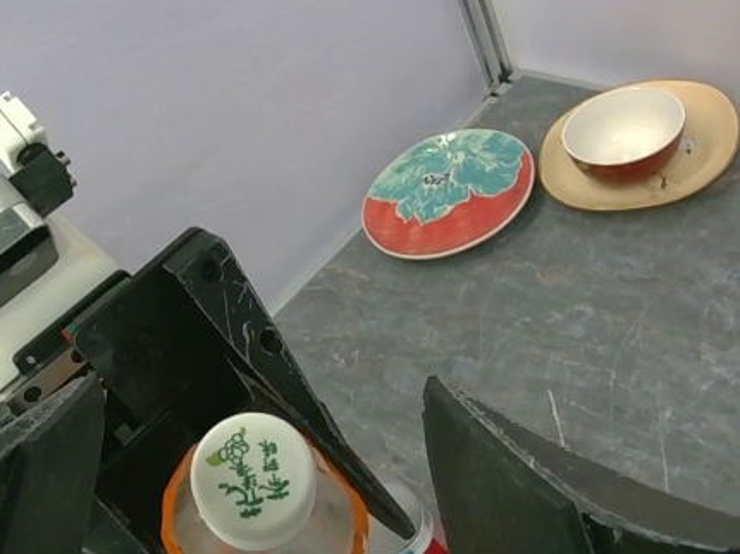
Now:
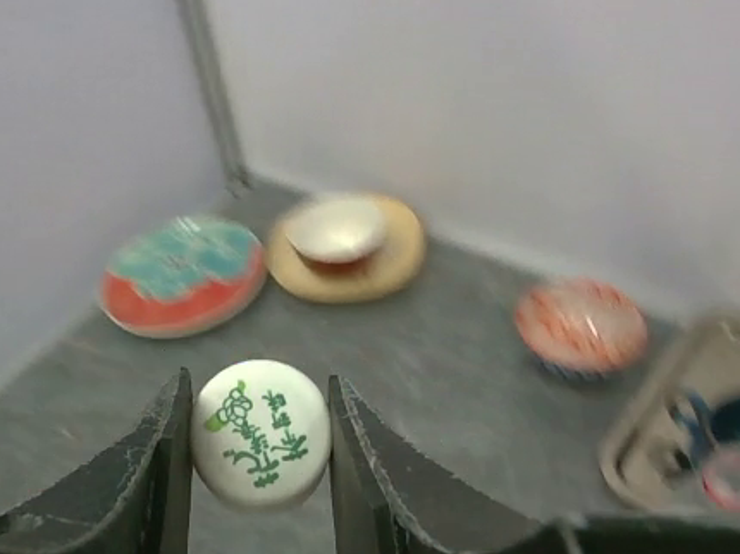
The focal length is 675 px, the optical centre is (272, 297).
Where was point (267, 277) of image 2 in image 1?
[538, 188]
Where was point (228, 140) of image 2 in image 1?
[486, 36]
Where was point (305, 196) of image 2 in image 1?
[581, 91]
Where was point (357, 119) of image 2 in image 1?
out of view
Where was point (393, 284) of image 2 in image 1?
[696, 185]
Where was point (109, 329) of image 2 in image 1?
[373, 254]
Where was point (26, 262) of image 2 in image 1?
[290, 193]
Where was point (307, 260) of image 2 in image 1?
[585, 166]
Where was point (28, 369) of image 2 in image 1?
[299, 296]
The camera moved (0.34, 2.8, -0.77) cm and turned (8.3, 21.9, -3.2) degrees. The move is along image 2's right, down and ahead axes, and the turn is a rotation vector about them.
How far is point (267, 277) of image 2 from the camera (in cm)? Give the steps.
Same point in image 1: (538, 188)
Lens distortion: small
With the camera's turn undone = (538, 188) rotated by (-8.3, -21.9, 3.2) degrees = (268, 299)
Parallax in y = 299 − 277 = 22 px
Pixels from centre = 299 − 297 = 2 px
Depth = (focal length × move down − pixels from centre × move ahead) / parallax = (675 × 2.8 − 2 × (-0.77)) / 22 = (1890 − (-1.54)) / 22 = 1891.54 / 22 = 86.0 cm
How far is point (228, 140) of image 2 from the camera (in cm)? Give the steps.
Same point in image 1: (486, 36)
Lens distortion: small
With the camera's turn undone = (486, 36) rotated by (-8.3, -21.9, 3.2) degrees = (228, 157)
Parallax in y = 157 − 140 = 17 px
Pixels from centre = 157 − 297 = -140 px
Depth = (focal length × move down − pixels from centre × move ahead) / parallax = (675 × 2.8 − (-140) × (-0.77)) / 17 = (1890 − 107.8) / 17 = 1782.2 / 17 = 104.8 cm
